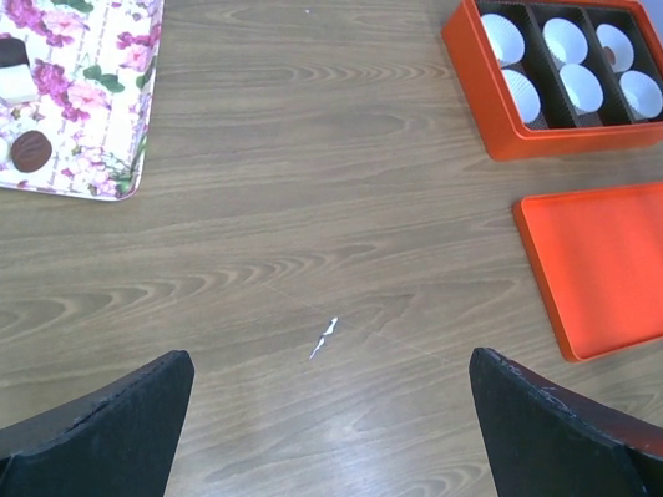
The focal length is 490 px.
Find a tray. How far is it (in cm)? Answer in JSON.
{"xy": [627, 267], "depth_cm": 61.2}
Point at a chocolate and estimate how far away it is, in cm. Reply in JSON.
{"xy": [33, 150], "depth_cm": 40.4}
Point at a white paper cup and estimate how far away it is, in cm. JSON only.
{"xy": [583, 87], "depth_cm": 62.8}
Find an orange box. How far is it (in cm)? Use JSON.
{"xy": [509, 137], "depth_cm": 55.1}
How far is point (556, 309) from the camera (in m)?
0.536
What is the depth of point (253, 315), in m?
0.435
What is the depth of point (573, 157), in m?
0.636
